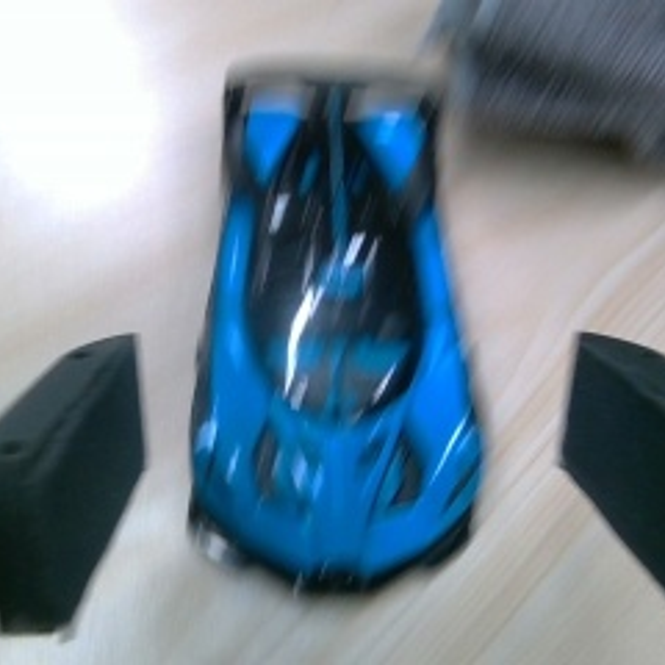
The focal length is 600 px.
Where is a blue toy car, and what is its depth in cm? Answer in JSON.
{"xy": [336, 436], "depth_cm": 13.4}
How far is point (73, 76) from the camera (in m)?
0.23
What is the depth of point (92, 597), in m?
0.13
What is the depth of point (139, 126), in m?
0.22
